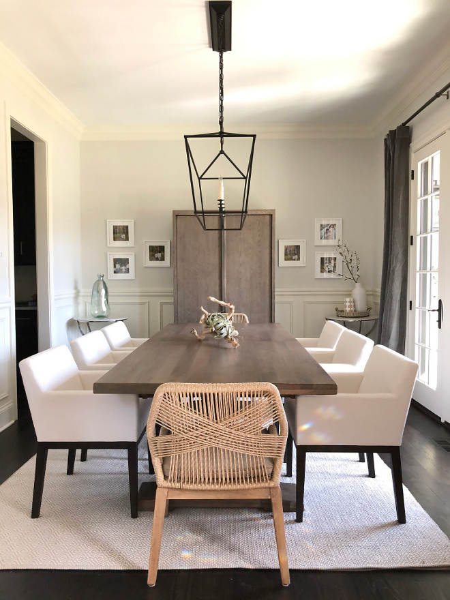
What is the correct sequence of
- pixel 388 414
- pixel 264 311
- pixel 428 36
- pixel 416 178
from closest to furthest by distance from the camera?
pixel 388 414
pixel 428 36
pixel 416 178
pixel 264 311

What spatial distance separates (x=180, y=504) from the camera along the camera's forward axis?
2156mm

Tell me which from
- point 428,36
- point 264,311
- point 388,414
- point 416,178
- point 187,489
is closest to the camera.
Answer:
point 187,489

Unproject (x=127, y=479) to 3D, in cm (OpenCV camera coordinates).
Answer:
(-57, 105, 252)

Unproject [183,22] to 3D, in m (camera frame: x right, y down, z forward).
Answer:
(-0.28, -1.89, 2.95)

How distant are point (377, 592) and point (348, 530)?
39cm

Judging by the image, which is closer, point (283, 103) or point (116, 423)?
point (116, 423)

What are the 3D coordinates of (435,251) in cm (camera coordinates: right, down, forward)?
(177, -40, 362)

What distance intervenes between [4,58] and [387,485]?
13.2ft

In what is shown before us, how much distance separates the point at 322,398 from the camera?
1983 millimetres

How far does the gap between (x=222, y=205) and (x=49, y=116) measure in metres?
2.76

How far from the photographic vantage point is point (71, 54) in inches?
133

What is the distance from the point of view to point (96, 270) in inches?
209

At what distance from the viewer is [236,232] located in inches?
183

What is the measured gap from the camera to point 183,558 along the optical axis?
177 cm

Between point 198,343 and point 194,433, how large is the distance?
133 cm

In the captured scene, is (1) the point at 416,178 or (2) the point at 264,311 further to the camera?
(2) the point at 264,311

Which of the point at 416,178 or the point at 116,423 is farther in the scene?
the point at 416,178

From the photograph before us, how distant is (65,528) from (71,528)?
1.2 inches

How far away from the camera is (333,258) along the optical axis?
17.1 feet

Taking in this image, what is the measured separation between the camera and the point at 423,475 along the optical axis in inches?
100

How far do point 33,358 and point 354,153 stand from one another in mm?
4444

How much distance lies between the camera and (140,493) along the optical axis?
222cm
